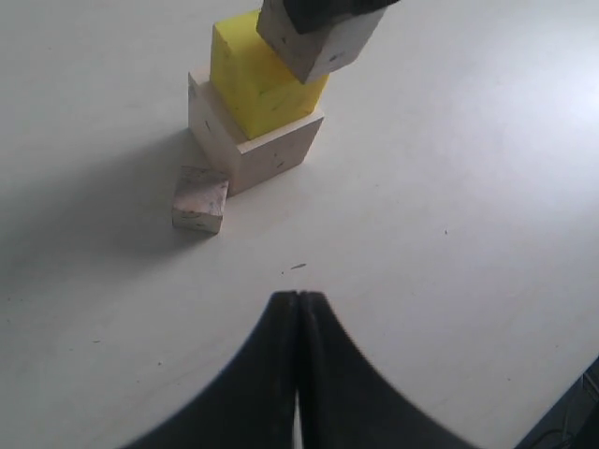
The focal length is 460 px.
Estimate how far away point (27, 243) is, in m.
0.36
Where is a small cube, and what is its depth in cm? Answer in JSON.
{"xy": [200, 192], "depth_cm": 36.1}
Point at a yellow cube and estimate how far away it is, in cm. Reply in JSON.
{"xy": [265, 98], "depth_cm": 30.2}
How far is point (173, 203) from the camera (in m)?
0.35
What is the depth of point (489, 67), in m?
0.54
